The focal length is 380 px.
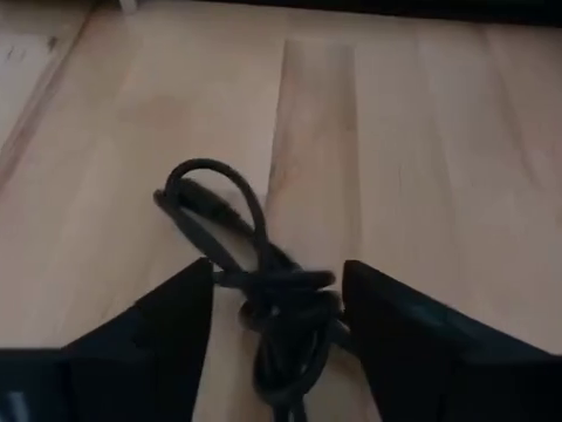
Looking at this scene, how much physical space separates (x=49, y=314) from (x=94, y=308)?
1.7 cm

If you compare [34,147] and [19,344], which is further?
[34,147]

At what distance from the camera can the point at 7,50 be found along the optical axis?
0.732 feet

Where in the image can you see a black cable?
(254, 281)

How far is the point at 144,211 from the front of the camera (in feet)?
0.566

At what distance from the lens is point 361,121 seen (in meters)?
0.216

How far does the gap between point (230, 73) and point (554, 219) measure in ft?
0.619

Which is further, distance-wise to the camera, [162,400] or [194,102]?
[194,102]

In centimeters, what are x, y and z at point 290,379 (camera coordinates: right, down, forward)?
(0.3, 5.7, 12.7)

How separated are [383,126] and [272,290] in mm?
127

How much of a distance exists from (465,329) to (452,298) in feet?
0.343

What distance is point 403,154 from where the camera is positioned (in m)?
0.206

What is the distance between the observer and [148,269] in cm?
15.8

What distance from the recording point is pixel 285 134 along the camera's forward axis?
207 millimetres

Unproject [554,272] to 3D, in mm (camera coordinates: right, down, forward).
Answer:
(121, 27, 176)

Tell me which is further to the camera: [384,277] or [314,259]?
[314,259]

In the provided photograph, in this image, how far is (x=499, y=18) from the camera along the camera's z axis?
10.64 inches

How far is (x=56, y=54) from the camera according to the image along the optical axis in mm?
225
